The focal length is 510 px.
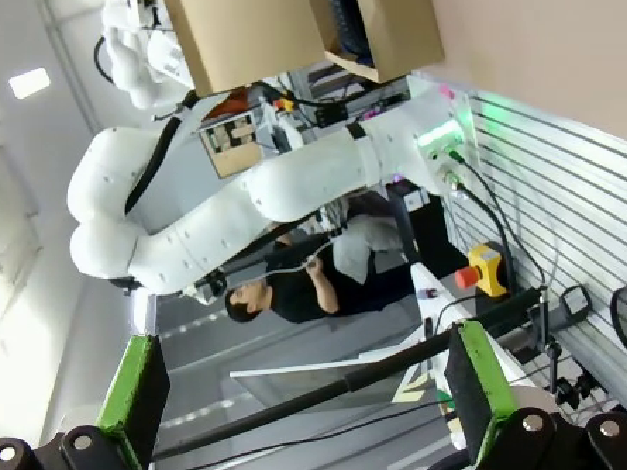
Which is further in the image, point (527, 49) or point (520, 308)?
point (520, 308)

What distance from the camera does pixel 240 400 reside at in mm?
3792

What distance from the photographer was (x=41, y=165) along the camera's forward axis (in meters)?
3.645

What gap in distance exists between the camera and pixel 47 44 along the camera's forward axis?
4.639 meters

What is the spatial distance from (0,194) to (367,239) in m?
2.270

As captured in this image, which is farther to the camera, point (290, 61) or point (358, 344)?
point (358, 344)

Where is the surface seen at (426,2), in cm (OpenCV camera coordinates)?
(13.2, -26.3, 53.6)

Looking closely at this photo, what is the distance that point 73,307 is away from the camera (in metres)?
3.383

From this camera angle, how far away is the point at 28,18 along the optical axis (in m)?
4.240

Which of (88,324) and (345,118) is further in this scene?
(88,324)

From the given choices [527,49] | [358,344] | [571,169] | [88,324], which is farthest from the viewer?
[358,344]

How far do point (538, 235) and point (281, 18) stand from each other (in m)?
0.523

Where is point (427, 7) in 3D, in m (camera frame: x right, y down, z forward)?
(0.134, -0.258, 0.540)

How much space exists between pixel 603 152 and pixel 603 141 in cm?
1.4

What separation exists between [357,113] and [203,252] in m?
1.787

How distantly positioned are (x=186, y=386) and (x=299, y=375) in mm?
3354

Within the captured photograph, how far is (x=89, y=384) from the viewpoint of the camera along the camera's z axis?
308.0 centimetres

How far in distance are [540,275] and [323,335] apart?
3.390m

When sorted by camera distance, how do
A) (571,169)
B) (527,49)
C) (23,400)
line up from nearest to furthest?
(527,49)
(571,169)
(23,400)

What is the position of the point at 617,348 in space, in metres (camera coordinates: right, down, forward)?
(0.438, 0.165, 0.638)

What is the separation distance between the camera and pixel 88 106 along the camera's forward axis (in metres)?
5.518

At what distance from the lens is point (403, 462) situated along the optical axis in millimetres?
3233

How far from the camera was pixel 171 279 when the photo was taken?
84.9 centimetres
